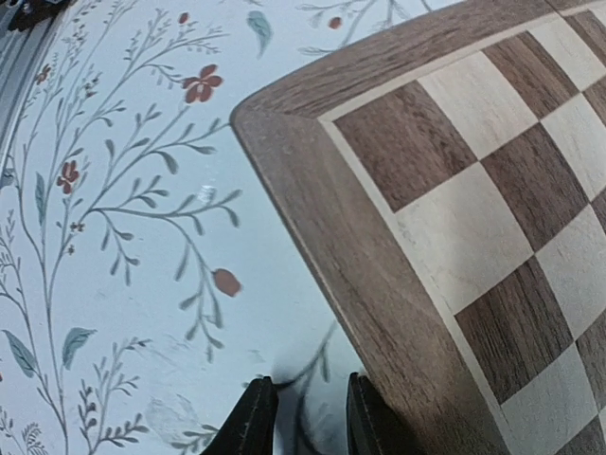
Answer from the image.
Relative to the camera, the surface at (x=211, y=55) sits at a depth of 12.5 centimetres.
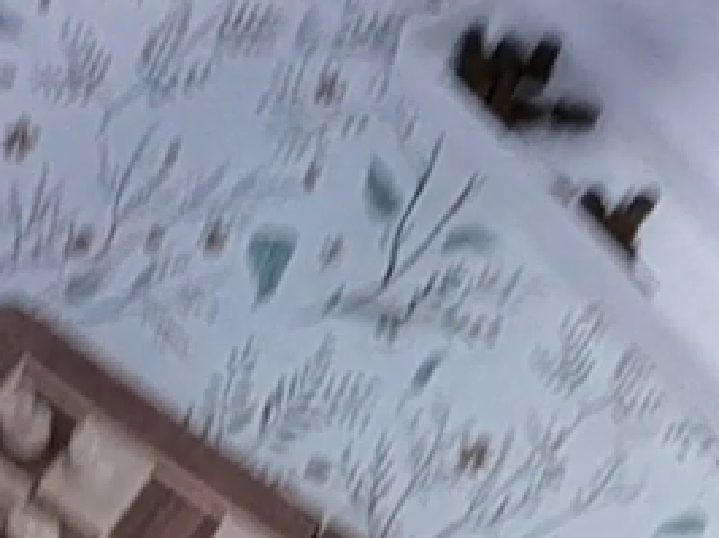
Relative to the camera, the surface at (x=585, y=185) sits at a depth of 42.5 centimetres.
